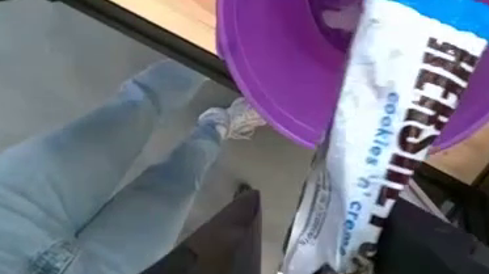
If the wrist turned the camera away from the blue-and-white candy bar at (391, 147), would it be turning left or right?

left

Would sliding the blue-and-white candy bar at (391, 147) leftward in the image start closing the horizontal gap to the purple cup at (261, 54)?

yes

With depth measured from the camera, does `depth(the blue-and-white candy bar at (391, 147)) < depth(the purple cup at (261, 54))` hold?

yes

